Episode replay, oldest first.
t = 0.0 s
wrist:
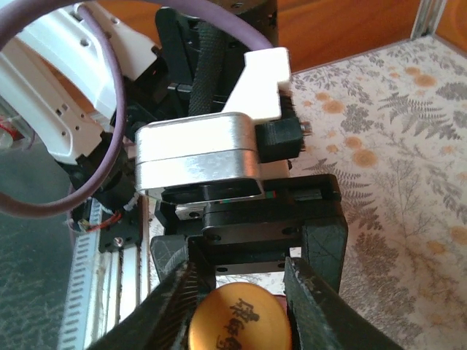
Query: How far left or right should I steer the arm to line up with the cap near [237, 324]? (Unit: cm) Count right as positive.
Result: -0.1
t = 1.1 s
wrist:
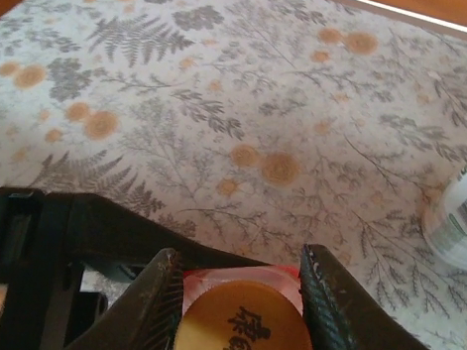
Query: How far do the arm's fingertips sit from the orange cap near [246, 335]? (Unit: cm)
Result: 1.8
